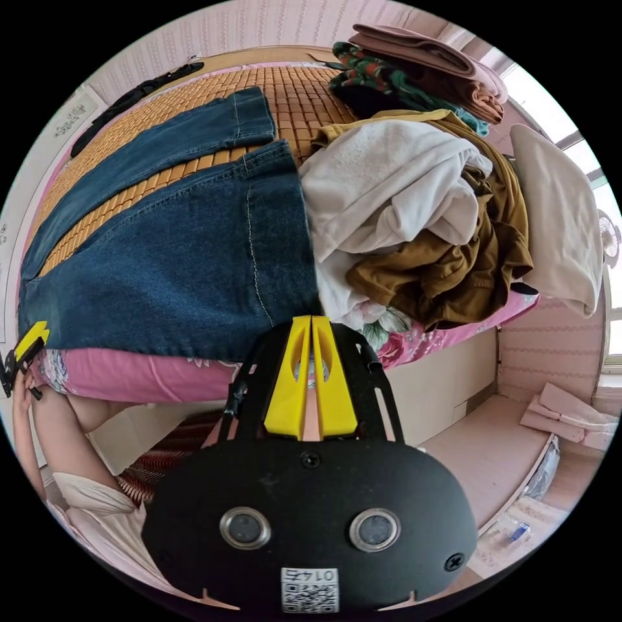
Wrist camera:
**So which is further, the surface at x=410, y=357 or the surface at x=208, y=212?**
The surface at x=410, y=357, I'd say.

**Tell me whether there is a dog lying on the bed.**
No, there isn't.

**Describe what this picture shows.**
A fisheye view shows a black gripper with yellow jaws in front of a bed with blue jeans laid flat, a heap of white and mustard-brown clothes, and a folded stack of garments, while a person holds another yellow-tipped gripper at the left.

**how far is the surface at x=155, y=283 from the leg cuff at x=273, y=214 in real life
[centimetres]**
That's roughly 14.1cm.

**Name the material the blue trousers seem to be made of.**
Denim

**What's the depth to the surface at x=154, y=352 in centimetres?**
Around 14.8cm.

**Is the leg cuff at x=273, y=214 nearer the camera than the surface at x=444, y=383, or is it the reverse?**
Looks like the leg cuff at x=273, y=214.

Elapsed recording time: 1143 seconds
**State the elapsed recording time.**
The elapsed recording time is 1143 seconds.

